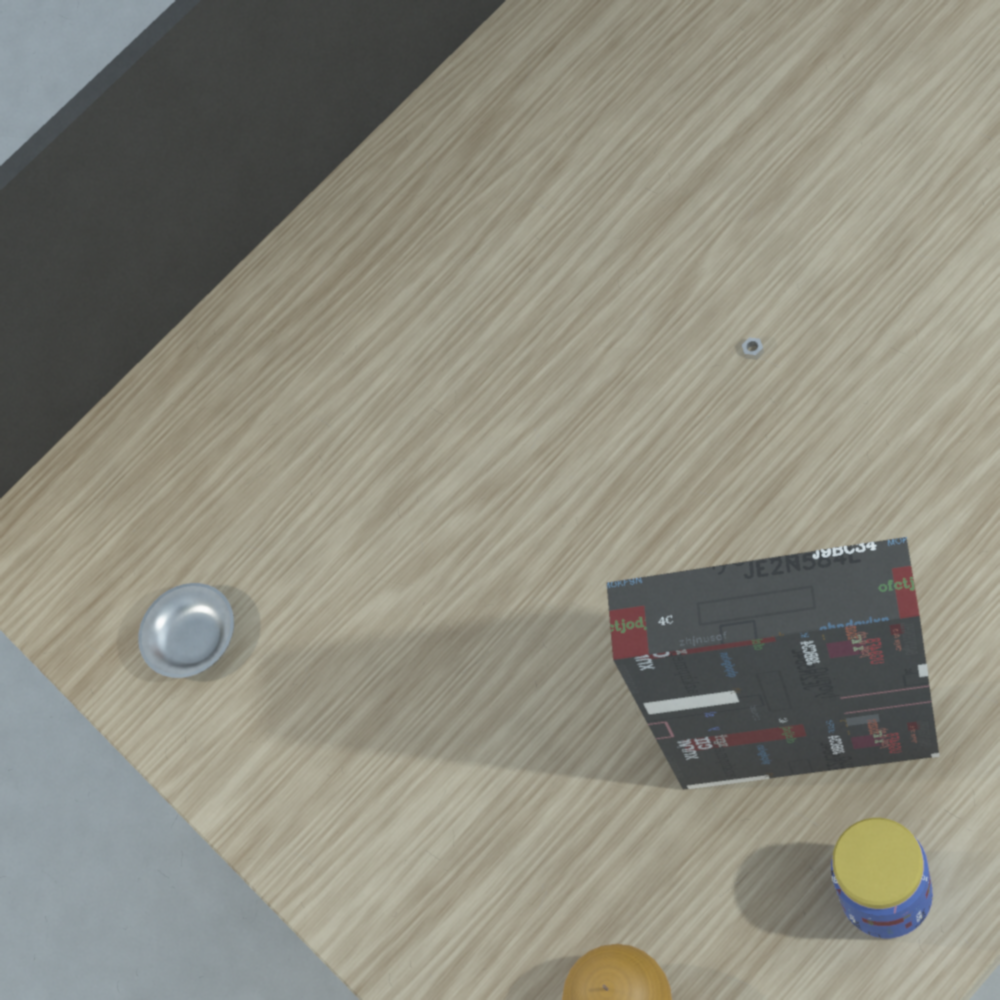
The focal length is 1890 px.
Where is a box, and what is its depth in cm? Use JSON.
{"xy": [778, 663], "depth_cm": 123.4}
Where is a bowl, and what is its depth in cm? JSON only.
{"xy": [186, 630], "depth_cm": 162.2}
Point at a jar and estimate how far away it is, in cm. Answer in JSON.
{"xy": [882, 878], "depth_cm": 129.3}
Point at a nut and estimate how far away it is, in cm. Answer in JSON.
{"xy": [754, 353], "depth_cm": 159.7}
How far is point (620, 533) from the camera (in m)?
1.564
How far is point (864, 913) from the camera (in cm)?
130.9
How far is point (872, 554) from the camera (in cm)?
120.0
